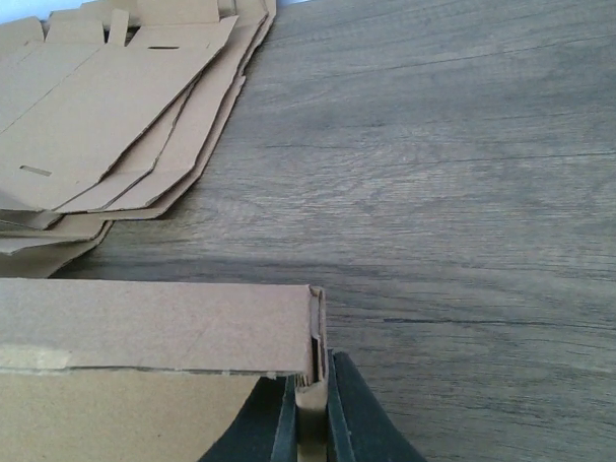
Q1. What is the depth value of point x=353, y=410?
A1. 0.065 m

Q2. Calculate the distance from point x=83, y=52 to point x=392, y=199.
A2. 0.448 m

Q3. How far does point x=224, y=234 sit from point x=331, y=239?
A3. 0.074 m

